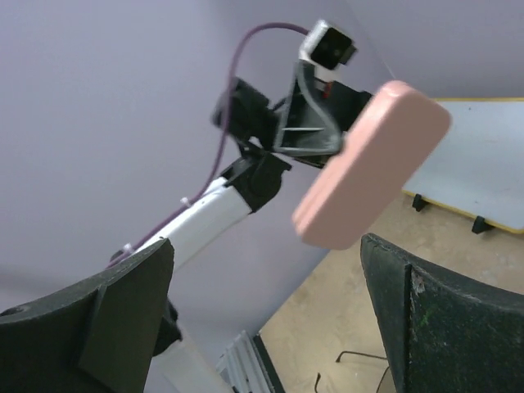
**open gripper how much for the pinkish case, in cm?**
approximately 6.4 cm

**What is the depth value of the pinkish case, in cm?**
approximately 25.7 cm

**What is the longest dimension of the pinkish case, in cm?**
approximately 16.2 cm

